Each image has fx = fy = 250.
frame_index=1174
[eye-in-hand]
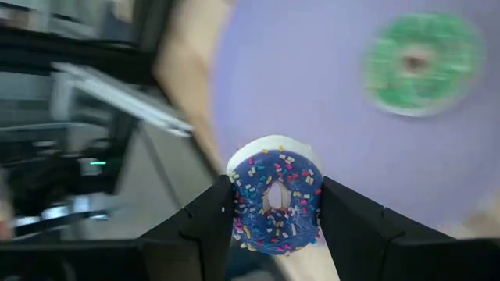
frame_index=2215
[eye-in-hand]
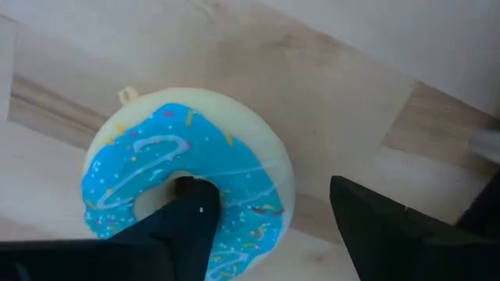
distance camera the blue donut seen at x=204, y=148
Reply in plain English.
Estimated at 7.3 centimeters.
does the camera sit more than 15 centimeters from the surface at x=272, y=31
nope
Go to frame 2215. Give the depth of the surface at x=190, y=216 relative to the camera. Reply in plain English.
Close to 7.1 centimeters.
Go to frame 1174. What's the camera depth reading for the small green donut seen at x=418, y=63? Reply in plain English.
It's roughly 12.1 centimeters from the lens.
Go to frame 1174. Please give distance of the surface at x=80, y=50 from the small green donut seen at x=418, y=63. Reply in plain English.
My estimate is 31.5 centimeters.
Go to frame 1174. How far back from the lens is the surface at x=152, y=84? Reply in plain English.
33.8 centimeters.
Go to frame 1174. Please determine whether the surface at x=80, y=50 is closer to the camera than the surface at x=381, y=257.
nope
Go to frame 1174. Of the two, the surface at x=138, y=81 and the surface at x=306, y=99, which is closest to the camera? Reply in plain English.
the surface at x=306, y=99
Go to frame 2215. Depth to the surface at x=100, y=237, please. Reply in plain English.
8.5 centimeters from the camera.
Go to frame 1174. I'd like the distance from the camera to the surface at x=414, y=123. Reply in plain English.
That's 12.5 centimeters.
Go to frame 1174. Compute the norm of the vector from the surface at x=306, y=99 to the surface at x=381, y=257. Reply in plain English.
Close to 12.9 centimeters.
